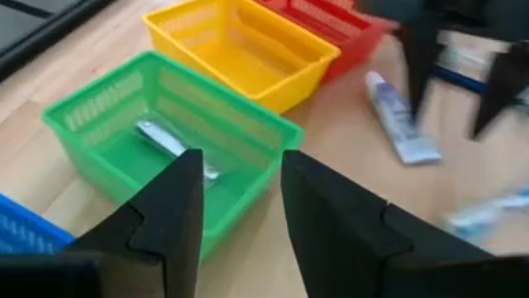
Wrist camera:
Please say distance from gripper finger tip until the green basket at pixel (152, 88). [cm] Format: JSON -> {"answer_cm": 27.1}
